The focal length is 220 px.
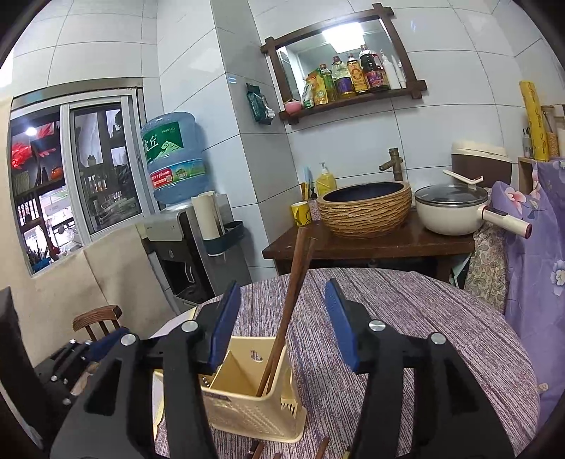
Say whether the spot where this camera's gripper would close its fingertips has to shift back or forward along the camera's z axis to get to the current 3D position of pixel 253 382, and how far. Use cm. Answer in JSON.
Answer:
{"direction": "forward", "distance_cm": 8.9}

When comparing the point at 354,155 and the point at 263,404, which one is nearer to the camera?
the point at 263,404

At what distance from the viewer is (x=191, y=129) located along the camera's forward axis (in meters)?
0.808

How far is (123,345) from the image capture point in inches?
2.34

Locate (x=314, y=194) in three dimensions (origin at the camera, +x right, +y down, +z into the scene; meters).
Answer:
(0.167, -0.177, 1.082)

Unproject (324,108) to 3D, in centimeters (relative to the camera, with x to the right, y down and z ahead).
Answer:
(21.0, -58.7, 93.3)

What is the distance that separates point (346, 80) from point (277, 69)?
1.374 feet

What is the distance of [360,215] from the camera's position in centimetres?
66.8

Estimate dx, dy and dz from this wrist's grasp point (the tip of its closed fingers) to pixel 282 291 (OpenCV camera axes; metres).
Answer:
(0.000, 0.124, 0.414)

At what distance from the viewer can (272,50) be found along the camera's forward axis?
3.026 ft

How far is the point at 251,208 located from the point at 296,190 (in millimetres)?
343

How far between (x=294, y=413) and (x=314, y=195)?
98.9 cm

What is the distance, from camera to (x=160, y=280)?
0.955 meters

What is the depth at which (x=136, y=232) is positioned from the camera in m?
0.872

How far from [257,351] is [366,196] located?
2.868ft

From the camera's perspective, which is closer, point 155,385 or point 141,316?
point 155,385

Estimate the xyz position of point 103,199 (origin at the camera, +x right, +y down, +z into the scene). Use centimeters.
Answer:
(-85.8, -14.1, 77.8)

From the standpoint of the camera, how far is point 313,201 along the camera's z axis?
1052 millimetres

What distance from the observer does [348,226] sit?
0.712m

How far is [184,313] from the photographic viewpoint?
51.9cm

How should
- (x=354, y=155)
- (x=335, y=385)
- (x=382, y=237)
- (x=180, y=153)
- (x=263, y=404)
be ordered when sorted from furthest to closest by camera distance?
(x=354, y=155), (x=180, y=153), (x=382, y=237), (x=335, y=385), (x=263, y=404)

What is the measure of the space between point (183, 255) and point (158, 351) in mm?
814

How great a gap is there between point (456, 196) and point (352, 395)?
61.9cm

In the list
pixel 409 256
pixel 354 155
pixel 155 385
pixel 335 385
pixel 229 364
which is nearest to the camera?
pixel 229 364

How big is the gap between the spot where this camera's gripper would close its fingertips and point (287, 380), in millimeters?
131

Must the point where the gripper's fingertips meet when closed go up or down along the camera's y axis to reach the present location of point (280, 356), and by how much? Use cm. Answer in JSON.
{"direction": "down", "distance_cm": 7.8}

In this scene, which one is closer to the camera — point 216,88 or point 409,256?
point 409,256
